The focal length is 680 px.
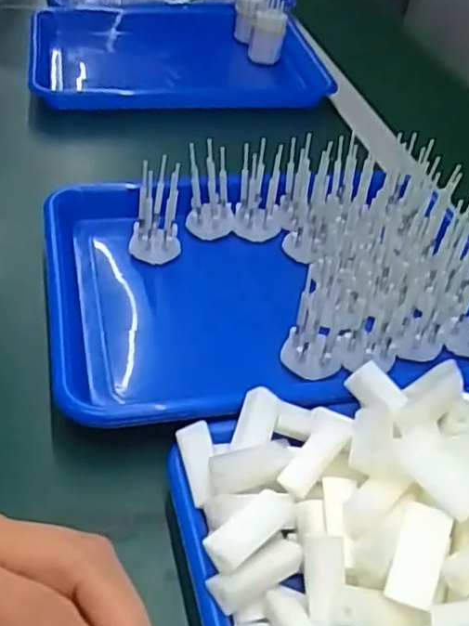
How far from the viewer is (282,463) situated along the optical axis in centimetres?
35.6

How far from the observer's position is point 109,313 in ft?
1.60

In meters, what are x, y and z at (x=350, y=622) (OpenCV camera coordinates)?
(0.051, 0.137, 0.300)

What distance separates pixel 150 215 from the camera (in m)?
0.51

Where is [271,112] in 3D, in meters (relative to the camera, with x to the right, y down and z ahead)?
(0.040, -0.223, 0.771)

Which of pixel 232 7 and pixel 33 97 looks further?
pixel 232 7

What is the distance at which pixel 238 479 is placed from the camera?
34.0 centimetres

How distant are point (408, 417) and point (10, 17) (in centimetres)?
82.5

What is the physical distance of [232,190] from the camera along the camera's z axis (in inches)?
22.41

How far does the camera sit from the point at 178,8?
0.90 meters

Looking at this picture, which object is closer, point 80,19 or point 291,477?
point 291,477

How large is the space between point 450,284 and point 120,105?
0.41 metres

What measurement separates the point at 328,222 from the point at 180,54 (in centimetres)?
46.0

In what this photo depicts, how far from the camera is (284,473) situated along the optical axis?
353 millimetres

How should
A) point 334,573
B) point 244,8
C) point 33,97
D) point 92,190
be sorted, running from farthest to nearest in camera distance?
point 244,8 → point 33,97 → point 92,190 → point 334,573

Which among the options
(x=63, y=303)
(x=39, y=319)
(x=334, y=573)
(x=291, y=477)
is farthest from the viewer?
(x=39, y=319)

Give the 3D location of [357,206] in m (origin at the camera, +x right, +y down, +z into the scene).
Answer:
(0.099, -0.087, 0.568)

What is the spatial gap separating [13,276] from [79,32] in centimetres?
35.0

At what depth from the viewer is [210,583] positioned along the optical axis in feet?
1.02

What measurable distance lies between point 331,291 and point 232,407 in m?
0.14

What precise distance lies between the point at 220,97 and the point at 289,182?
0.23 m

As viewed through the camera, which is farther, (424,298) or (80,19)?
(80,19)

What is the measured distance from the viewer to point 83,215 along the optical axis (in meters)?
0.56
